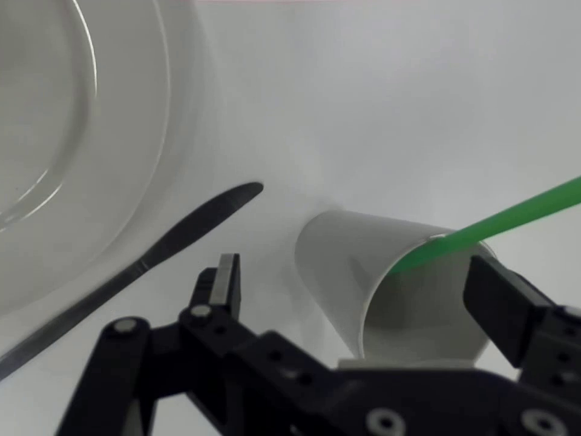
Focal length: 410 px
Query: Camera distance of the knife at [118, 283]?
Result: 250 mm
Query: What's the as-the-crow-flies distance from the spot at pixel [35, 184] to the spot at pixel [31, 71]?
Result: 57 mm
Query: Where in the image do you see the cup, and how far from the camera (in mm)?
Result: [344, 258], 223 mm
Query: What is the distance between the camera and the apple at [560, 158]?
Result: I don't see any apple in this image.
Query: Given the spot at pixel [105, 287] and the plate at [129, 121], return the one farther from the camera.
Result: The spot at pixel [105, 287]
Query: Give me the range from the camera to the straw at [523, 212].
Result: 149 mm
